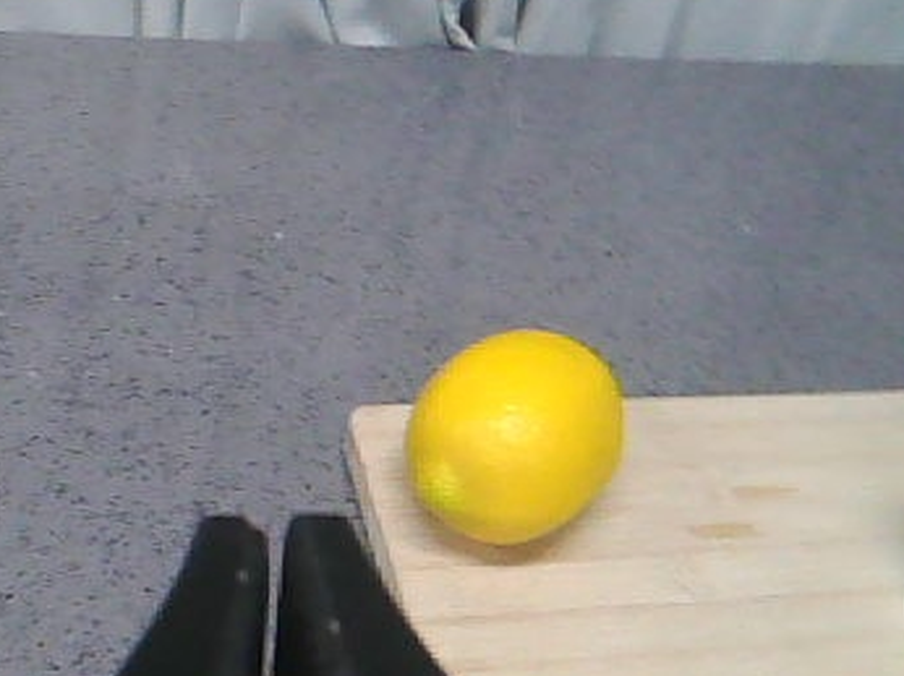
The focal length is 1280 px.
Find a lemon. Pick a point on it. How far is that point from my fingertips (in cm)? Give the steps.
Where the fingertips would meet: pixel (273, 608), depth: about 11.6 cm
Lemon: pixel (518, 424), depth: about 40.8 cm
Forward = object depth - fingertip depth = 40.8 - 11.6 = 29.2 cm
Right of the fingertips: about 7.7 cm
Down from the fingertips: about 2.4 cm
Total distance = sqrt(forward^2 + right^2 + down^2) = sqrt(29.2^2 + 7.7^2 + 2.4^2) = 30.3 cm
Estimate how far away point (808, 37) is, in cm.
83.9
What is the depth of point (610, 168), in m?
0.697
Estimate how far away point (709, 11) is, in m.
0.833
